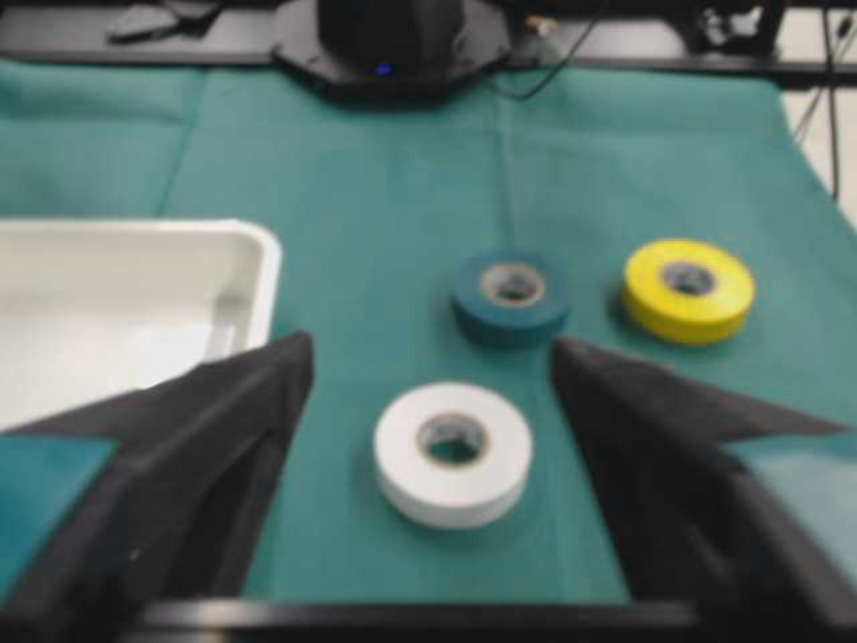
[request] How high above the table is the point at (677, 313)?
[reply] Roughly 0.7 inches.
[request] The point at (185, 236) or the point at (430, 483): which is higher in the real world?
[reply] The point at (185, 236).
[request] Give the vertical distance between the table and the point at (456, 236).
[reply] Roughly 0.0 inches.
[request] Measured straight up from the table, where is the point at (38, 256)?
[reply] Roughly 1.1 inches.
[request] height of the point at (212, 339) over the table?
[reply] Roughly 0.0 inches.
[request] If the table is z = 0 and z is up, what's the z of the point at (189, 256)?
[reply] Roughly 1.2 inches.
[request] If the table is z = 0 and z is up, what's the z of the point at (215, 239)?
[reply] Roughly 1.6 inches.
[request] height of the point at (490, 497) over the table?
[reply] Roughly 0.8 inches.
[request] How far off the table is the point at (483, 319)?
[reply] Roughly 0.7 inches.
